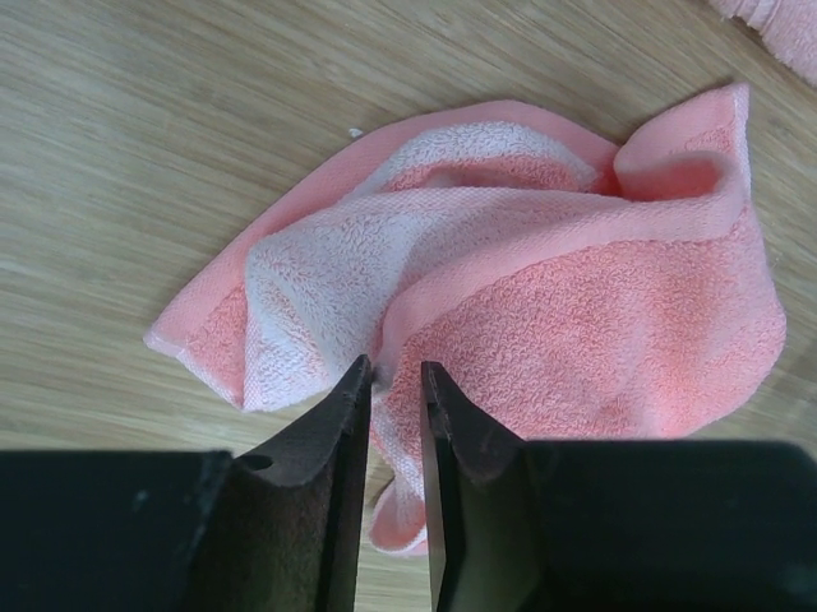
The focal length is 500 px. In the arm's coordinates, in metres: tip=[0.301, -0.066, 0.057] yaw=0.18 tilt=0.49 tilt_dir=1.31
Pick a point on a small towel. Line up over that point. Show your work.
Small towel: pixel (582, 277)
Where the gripper would land: (398, 369)
Offset right in the image ≈ 0.057 m
Offset up in the image ≈ 0.024 m
Image right, in the arm's axes = (cos(yaw), sin(yaw)) = (cos(0.18), sin(0.18)) = (0.984, 0.179)
Image up, in the arm's axes = (-sin(yaw), cos(yaw)) = (-0.179, 0.984)
Move = offset right × image right + offset up × image up = 0.057 × (0.984, 0.179) + 0.024 × (-0.179, 0.984) = (0.052, 0.034) m
New position = tip + move = (0.301, -0.066) + (0.052, 0.034) = (0.353, -0.032) m
Distance to move = √(0.052² + 0.034²) = 0.062 m
Lined up before moving (within 0.02 m)? 0.062 ≥ 0.02, so no
